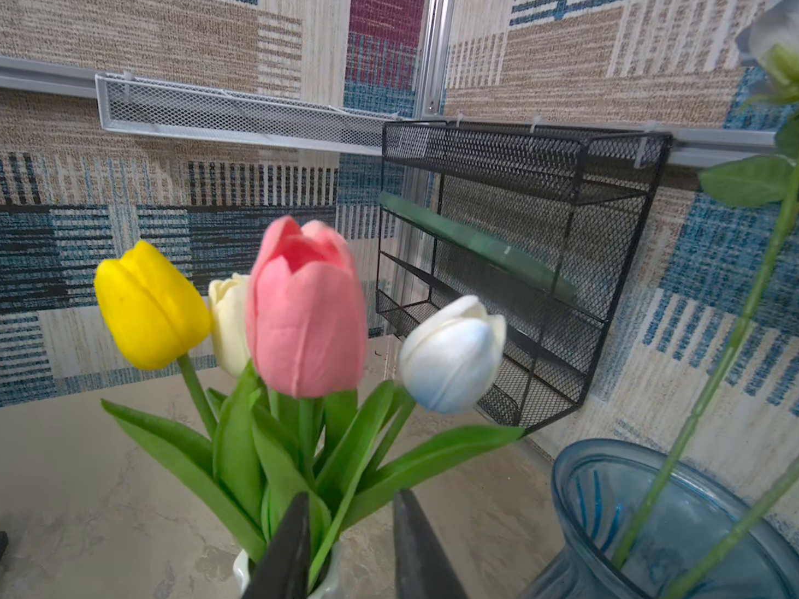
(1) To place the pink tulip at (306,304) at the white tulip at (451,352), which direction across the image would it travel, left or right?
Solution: Right
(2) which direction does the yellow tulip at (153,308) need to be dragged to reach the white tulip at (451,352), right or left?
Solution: Right
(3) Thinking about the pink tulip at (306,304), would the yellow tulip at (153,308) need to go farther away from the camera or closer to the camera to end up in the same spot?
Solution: Closer
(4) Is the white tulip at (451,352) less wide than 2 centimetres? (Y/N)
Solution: N
